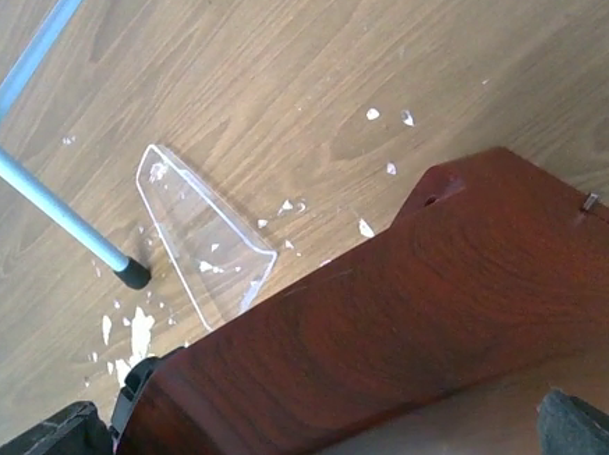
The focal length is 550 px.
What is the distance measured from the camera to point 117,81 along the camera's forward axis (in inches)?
17.61

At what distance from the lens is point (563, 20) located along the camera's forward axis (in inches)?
8.77

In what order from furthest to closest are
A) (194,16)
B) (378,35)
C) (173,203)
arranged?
1. (173,203)
2. (194,16)
3. (378,35)

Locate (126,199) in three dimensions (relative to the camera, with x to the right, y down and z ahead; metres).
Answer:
(-0.146, -0.023, 0.453)

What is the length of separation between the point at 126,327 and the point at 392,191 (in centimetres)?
29.3

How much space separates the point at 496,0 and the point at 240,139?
178 mm

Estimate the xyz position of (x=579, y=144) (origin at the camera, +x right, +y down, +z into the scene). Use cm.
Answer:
(11.4, -3.5, 22.2)

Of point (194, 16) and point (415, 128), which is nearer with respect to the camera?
point (415, 128)

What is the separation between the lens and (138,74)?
427 mm

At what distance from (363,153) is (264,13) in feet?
0.373

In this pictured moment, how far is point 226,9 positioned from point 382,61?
0.425 feet

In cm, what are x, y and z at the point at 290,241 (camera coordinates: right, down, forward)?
(-0.8, 0.9, 33.5)

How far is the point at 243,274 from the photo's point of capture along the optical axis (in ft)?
1.200

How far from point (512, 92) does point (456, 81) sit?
0.092 ft

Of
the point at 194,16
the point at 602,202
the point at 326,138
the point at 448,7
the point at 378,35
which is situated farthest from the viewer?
the point at 194,16

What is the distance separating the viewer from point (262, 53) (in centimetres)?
33.8

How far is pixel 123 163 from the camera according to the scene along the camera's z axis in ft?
1.482

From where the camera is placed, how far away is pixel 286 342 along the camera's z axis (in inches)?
4.49

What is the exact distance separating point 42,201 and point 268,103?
16.2cm

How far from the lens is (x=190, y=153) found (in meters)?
0.393

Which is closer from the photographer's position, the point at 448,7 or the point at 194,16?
the point at 448,7

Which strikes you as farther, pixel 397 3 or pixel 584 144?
pixel 397 3

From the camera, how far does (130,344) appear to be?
1.542ft
